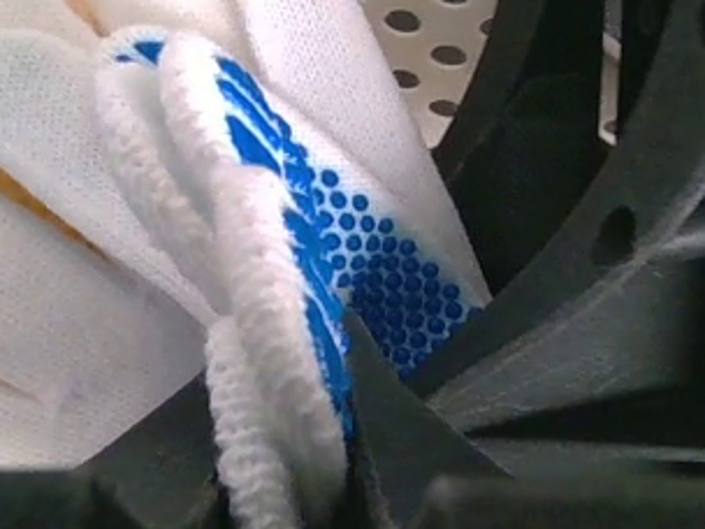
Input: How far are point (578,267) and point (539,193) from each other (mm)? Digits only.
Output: 39
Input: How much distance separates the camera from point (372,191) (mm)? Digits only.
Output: 150
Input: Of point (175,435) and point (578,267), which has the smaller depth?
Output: point (175,435)
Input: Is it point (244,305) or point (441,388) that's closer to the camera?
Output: point (244,305)
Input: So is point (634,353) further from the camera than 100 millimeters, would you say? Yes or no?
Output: Yes
